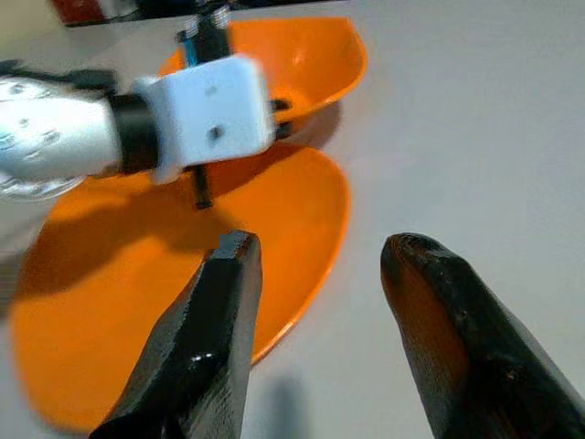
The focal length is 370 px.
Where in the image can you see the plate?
(273,229)

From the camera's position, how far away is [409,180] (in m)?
0.238

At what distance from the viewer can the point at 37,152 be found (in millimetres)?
170

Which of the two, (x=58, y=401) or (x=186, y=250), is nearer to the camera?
(x=58, y=401)

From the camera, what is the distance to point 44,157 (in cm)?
17.3

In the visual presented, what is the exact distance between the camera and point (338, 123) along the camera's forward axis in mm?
304

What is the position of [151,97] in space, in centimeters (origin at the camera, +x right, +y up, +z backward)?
(-7.3, 6.1, -19.1)

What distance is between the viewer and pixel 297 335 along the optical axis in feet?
0.575

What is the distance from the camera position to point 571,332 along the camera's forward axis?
0.500 feet

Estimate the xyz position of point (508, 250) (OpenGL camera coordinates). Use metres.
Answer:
(0.113, -0.018, -0.190)

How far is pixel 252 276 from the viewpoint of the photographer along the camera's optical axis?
8.5cm

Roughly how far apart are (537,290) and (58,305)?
0.829 feet

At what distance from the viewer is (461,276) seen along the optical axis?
0.233 feet

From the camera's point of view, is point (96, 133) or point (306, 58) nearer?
point (96, 133)

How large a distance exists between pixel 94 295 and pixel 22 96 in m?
0.116

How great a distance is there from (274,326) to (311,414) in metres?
0.042

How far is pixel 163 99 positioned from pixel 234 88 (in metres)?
0.041

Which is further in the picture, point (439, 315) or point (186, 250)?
point (186, 250)
